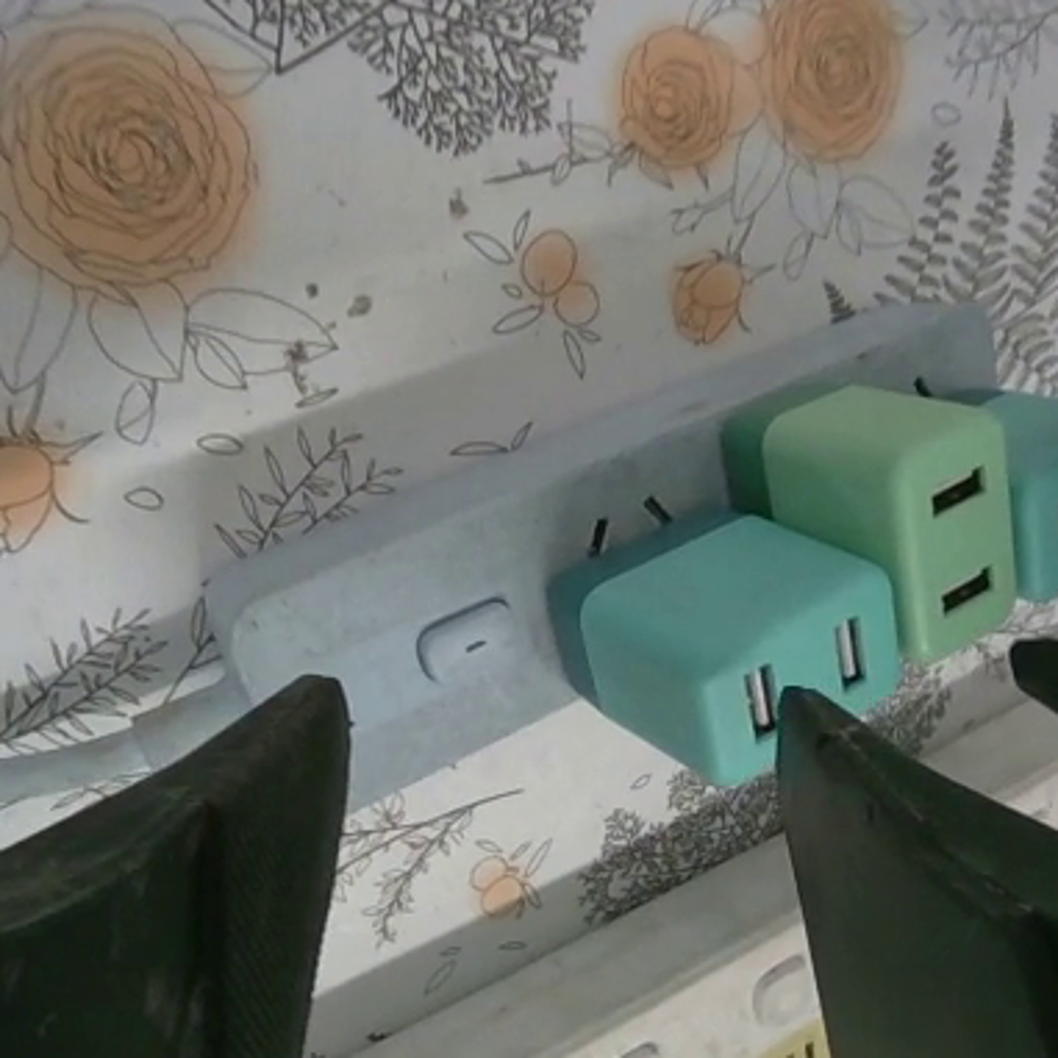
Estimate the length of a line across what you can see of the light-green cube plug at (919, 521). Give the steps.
Actual size ≈ 3.5 cm
Edges: (798, 531), (1009, 515)
Size in pixels = √((1009 − 798)² + (531 − 515)²) = 212 px
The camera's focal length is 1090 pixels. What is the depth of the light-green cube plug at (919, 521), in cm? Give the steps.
Distance = focal length × actual size ÷ size in pixels = 1090 × 3.5 ÷ 212 = 18.0 cm
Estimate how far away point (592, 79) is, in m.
0.206
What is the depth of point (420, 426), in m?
0.206
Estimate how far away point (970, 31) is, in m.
0.248
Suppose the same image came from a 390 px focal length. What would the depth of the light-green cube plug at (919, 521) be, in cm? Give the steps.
Distance = focal length × actual size ÷ size in pixels = 390 × 3.5 ÷ 212 = 6.4 cm
